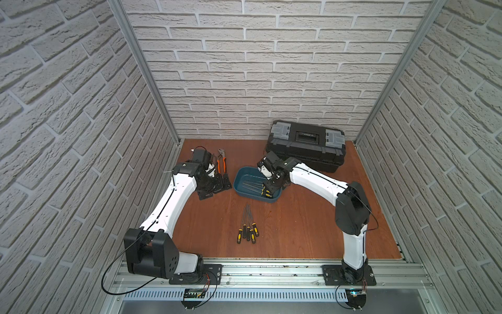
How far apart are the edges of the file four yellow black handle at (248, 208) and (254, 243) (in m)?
0.162
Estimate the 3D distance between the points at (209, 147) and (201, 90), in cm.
34.9
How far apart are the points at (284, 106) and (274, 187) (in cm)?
50.3
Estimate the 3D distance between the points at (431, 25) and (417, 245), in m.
0.891
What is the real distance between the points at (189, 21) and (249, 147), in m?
0.711
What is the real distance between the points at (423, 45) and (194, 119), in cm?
115.7
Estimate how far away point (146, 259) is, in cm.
43.0
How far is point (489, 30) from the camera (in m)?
0.549
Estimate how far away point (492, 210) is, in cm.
54.3
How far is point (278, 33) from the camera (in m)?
0.793
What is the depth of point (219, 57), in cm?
87.2
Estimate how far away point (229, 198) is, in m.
0.972
